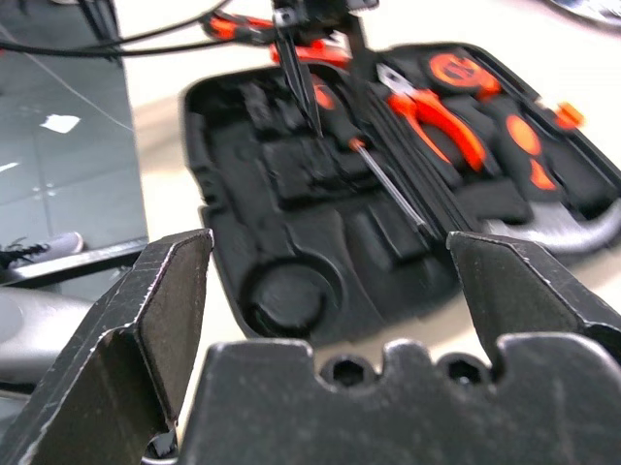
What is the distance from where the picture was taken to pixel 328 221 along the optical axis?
240mm

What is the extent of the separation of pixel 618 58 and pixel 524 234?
346 mm

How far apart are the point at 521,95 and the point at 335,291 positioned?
0.249 metres

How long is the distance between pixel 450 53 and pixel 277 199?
0.237 metres

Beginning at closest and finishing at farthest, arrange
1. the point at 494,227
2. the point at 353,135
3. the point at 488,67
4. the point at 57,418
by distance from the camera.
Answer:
the point at 57,418
the point at 494,227
the point at 353,135
the point at 488,67

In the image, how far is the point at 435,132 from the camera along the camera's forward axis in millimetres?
301

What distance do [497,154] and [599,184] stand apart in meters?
0.072

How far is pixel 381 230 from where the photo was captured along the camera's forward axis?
0.253 m

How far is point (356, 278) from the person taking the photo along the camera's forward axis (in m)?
0.223

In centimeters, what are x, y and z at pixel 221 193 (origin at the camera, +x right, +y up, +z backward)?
(-5.4, 2.5, -24.8)

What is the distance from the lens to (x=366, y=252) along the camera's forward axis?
0.244 metres

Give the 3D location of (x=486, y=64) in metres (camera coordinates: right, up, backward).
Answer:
(0.172, 0.158, -0.357)

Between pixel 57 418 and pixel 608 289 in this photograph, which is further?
pixel 608 289

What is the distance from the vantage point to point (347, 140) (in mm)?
287

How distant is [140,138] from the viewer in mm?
342

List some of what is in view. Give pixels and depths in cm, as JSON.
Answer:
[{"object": "case", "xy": [319, 242], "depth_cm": 23.0}]

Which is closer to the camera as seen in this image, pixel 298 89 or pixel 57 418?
pixel 57 418

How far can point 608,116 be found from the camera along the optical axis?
0.360 metres
